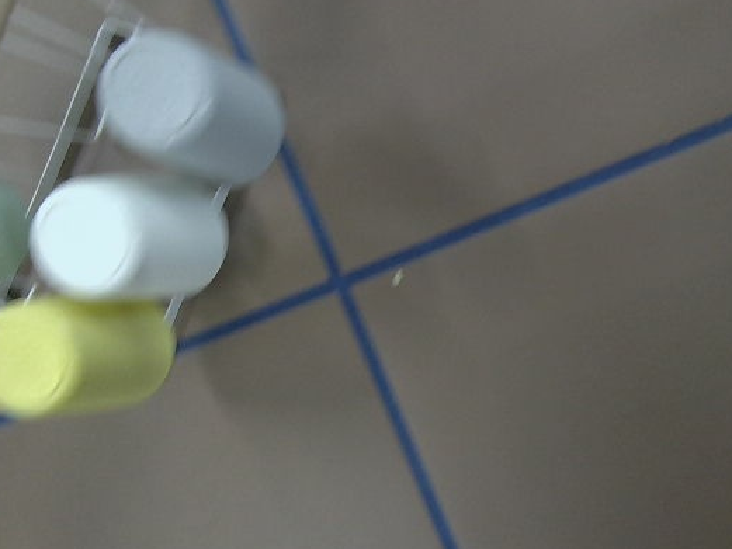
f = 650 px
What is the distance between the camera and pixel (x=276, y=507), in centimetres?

45.3 cm

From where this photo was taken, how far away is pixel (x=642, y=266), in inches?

16.1 in

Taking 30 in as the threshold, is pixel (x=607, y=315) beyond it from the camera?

no

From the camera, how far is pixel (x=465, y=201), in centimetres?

43.1 cm

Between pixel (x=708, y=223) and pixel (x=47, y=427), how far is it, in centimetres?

47.8 cm

